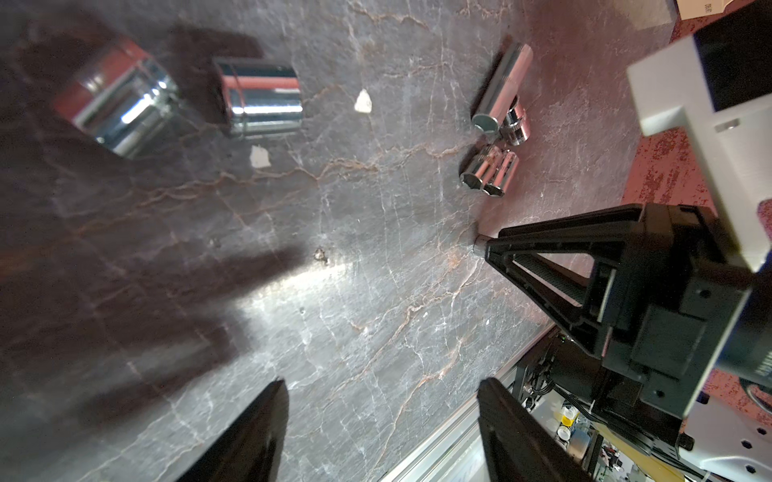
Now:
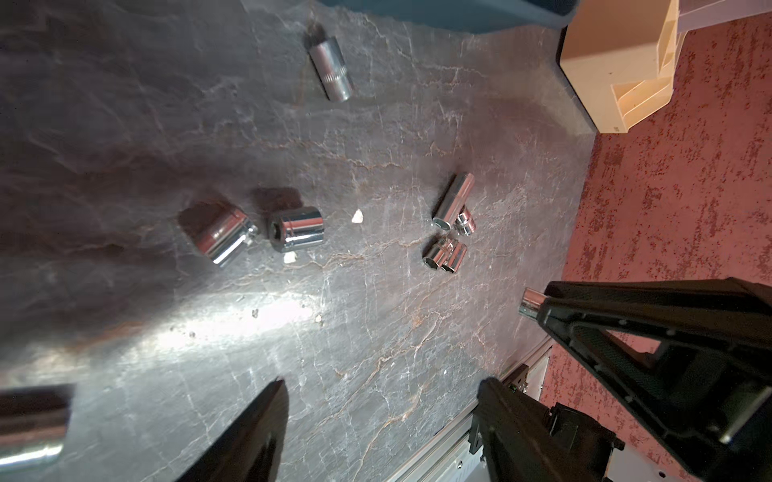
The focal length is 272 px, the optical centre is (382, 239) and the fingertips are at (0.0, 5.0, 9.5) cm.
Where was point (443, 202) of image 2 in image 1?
[487, 92]
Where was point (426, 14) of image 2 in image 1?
out of view
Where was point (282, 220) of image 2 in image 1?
[222, 73]
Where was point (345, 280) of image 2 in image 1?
[353, 200]
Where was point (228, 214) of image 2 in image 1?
[109, 49]
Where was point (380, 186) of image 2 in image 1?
[395, 56]
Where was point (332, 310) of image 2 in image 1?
[338, 243]
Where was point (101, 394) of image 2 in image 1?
out of view
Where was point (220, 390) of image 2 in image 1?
[181, 354]
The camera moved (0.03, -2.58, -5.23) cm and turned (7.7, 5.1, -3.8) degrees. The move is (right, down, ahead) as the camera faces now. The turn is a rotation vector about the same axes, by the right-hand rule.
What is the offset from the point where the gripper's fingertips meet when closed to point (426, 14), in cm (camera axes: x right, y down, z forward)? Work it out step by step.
Same point in image 1: out of view, so can't triangulate
Estimated depth ≈ 14.3 cm
Right of the camera ≈ 2.3 cm
Down from the camera ≈ -11.1 cm
Offset = (right, down, depth) - fingertips = (2.3, -11.1, 14.3) - (0.0, 5.0, 9.5) = (2.3, -16.1, 4.8) cm
Between the fingers? no
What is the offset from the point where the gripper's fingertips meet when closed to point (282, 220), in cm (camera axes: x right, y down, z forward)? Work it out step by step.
Same point in image 1: (222, 73)
Lens distortion: small
Without the rotation = (222, 73) rotated by (-7.7, -5.1, 3.8) degrees = (211, 102)
Parallax in y = 102 - 220 = -118 px
Pixels from centre = 102 - 239 = -137 px
Depth = (focal length * move down - pixels from centre * move ahead) / parallax = (272 * (-2.58) - (-137) * (-5.23)) / (-118) = (-701.76 - 716.51) / (-118) = -1418.27 / (-118) = 12.0 cm
Right of the camera = (x - centre x) * depth / focal length = (282 - 382) * 12.0 / 272 = -4.4 cm
Down from the camera = (y - centre y) * depth / focal length = (220 - 239) * 12.0 / 272 = -0.8 cm
Offset = (right, down, depth) - fingertips = (-4.4, -0.8, 12.0) - (0.0, 5.0, 9.5) = (-4.4, -5.8, 2.5) cm
Between the fingers? no
